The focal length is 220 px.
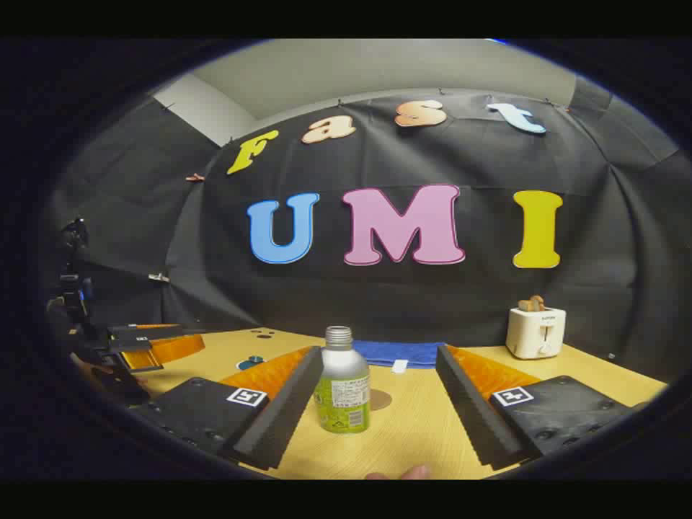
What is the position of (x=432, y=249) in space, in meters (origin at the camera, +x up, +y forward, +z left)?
(0.031, 0.530, -0.220)

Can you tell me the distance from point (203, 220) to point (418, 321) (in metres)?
0.875

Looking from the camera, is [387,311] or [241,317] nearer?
[387,311]

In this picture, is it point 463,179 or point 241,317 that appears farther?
point 241,317

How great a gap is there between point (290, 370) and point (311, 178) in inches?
26.70

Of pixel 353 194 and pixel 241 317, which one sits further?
pixel 241 317

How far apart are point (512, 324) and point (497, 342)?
8.8cm

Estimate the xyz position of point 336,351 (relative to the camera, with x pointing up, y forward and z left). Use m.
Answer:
(-0.105, 0.204, 0.012)

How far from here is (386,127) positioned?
0.577m

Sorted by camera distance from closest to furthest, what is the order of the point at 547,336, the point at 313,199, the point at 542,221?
the point at 547,336
the point at 542,221
the point at 313,199

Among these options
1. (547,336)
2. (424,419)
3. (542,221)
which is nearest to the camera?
(424,419)

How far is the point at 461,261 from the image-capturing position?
50.3 centimetres

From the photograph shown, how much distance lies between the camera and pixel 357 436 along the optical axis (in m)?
0.164

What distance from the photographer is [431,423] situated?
17.1cm

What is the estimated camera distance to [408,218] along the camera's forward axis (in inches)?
21.68

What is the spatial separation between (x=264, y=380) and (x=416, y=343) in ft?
1.801

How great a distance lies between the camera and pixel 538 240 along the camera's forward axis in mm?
412

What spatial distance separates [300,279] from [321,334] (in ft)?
0.692

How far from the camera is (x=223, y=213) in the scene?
735mm

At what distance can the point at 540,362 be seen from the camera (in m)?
0.265

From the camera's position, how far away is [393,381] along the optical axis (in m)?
0.325

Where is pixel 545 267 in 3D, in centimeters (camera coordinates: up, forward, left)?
(-1.0, 40.1, -53.8)

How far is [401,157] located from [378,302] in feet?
1.578
